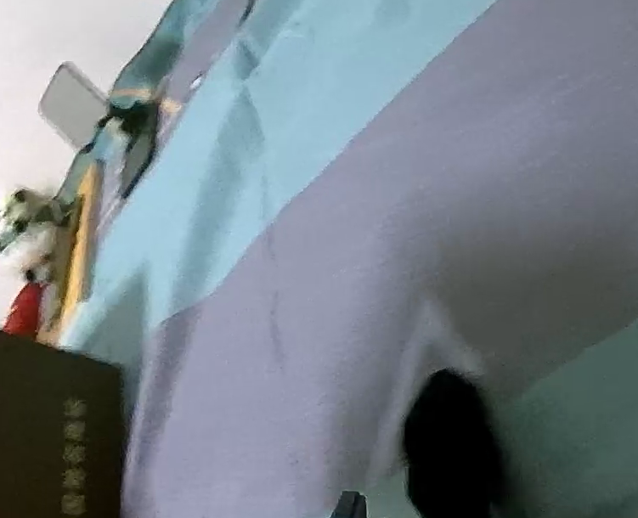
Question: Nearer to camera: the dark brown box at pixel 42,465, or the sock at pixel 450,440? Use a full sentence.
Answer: Of the dark brown box at pixel 42,465 and the sock at pixel 450,440, the one in front from the camera's view is the sock.

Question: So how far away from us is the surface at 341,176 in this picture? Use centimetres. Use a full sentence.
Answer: The surface at 341,176 has a depth from the camera of 31.0 centimetres.

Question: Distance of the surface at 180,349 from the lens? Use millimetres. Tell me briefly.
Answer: The surface at 180,349 sits 386 millimetres from the camera.

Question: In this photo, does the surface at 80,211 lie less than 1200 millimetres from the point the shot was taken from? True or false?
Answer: true

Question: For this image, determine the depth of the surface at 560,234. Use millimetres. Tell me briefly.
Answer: The surface at 560,234 sits 192 millimetres from the camera.

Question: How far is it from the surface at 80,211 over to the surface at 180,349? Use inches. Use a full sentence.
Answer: Between the surface at 80,211 and the surface at 180,349, the distance is 17.6 inches.

